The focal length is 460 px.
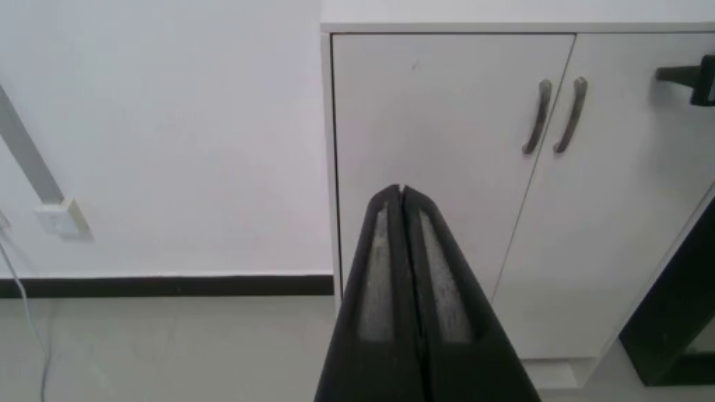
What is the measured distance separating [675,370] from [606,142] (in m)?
0.726

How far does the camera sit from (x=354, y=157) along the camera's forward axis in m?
0.544

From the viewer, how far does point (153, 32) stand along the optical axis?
734 millimetres

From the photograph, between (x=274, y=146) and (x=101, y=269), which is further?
(x=101, y=269)

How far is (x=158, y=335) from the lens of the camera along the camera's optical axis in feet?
3.511

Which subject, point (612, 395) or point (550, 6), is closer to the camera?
point (550, 6)

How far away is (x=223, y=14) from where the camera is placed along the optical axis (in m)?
0.720

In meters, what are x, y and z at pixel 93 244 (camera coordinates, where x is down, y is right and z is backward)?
(0.098, -0.594, -1.037)

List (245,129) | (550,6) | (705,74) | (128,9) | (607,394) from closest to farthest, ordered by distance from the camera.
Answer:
(705,74), (550,6), (128,9), (245,129), (607,394)

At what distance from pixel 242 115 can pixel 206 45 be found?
0.427ft

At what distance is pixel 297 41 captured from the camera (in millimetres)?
745

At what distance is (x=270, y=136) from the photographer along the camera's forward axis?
0.858 m

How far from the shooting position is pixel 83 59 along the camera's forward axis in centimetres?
75.8

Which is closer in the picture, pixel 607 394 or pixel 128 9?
pixel 128 9

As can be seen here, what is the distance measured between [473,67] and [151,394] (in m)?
0.928

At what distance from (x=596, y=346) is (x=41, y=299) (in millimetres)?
1268

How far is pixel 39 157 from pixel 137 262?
1.030 feet

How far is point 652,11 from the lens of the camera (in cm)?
47.6

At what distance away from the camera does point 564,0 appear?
0.494 metres

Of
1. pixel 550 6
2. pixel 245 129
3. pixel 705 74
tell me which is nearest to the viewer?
pixel 705 74

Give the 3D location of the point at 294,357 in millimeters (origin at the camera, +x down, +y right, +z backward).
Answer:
(356, -144, -1037)

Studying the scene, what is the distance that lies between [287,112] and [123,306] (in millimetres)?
678

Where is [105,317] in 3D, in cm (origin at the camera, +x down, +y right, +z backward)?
(28.0, -60.6, -110.2)
